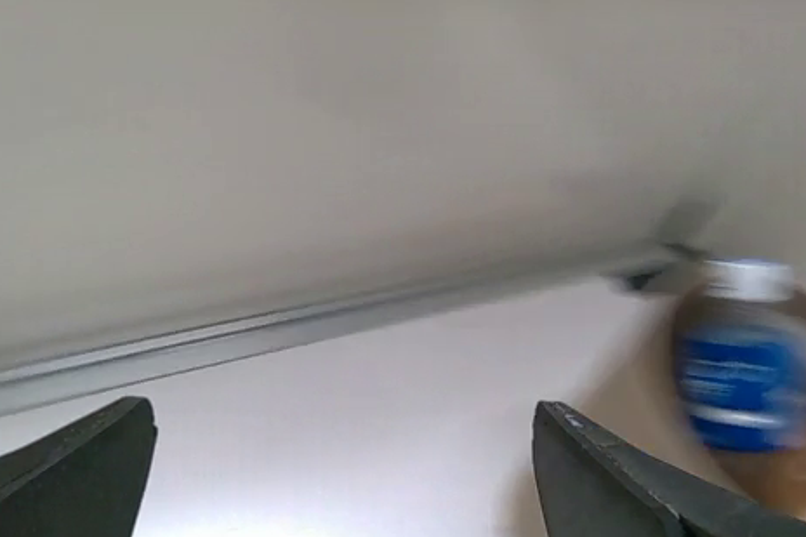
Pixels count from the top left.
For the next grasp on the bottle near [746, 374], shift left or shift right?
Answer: right
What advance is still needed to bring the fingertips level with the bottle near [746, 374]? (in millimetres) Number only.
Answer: 161
